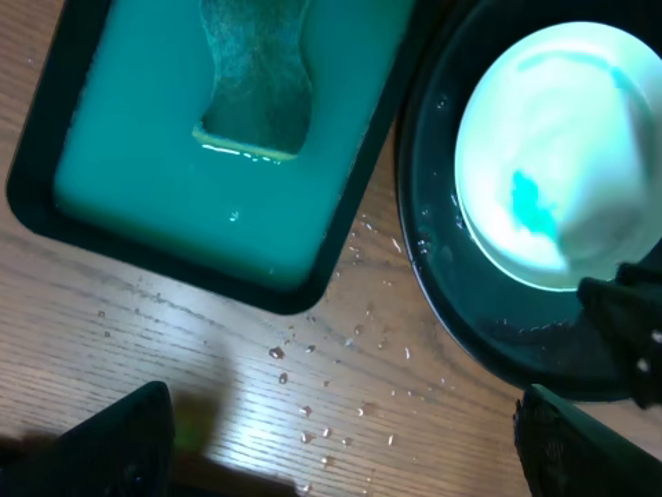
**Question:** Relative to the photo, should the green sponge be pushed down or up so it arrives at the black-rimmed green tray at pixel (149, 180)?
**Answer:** Down

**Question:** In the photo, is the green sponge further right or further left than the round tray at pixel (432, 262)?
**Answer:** Left

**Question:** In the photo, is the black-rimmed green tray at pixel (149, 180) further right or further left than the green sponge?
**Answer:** Left

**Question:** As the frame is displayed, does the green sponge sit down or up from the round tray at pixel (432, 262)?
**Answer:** Up

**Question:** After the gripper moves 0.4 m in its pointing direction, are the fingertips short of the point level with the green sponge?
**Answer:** No

